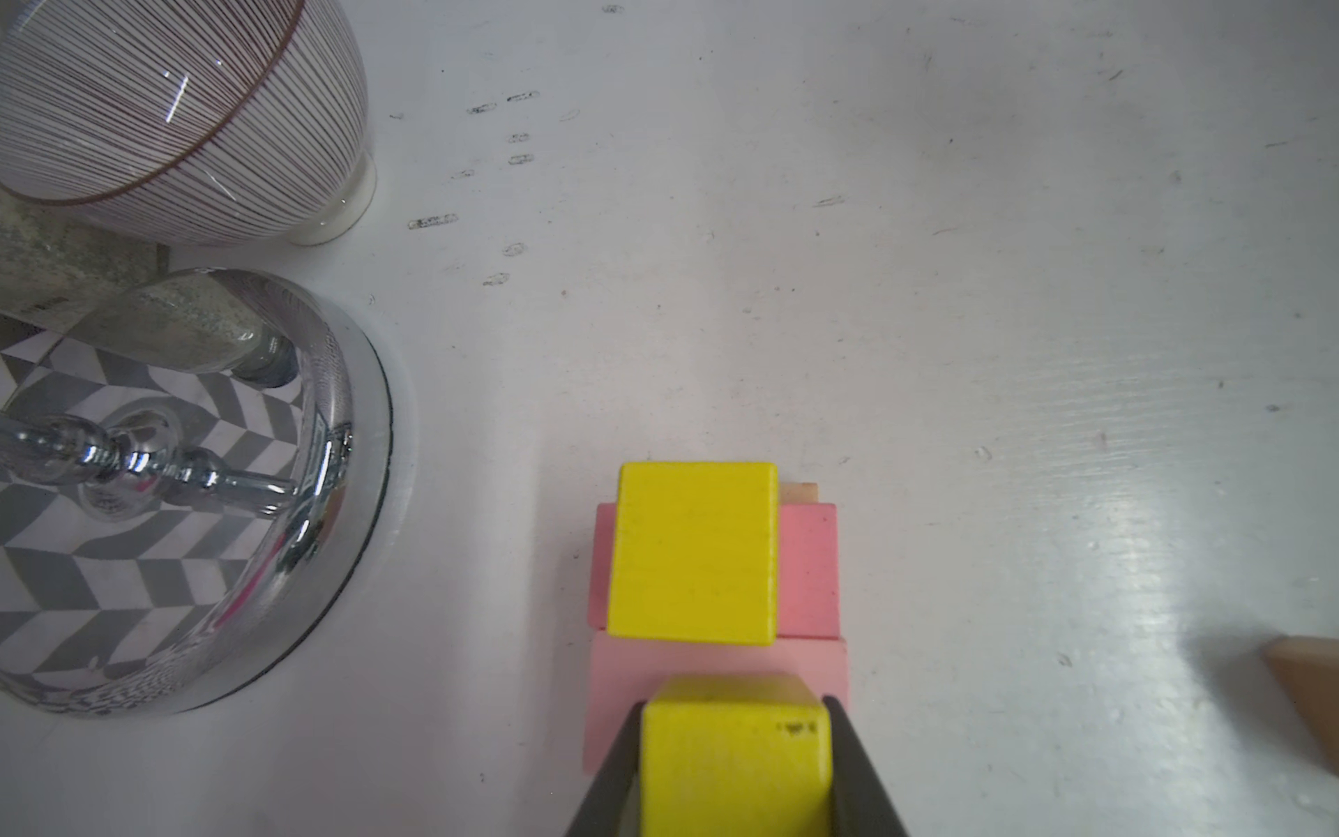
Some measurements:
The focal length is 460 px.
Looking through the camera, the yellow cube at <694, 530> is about 86 millimeters away.
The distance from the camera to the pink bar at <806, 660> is 106 millimeters.
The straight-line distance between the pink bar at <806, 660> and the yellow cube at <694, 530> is 43 millimeters.
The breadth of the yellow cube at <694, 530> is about 30 millimeters.
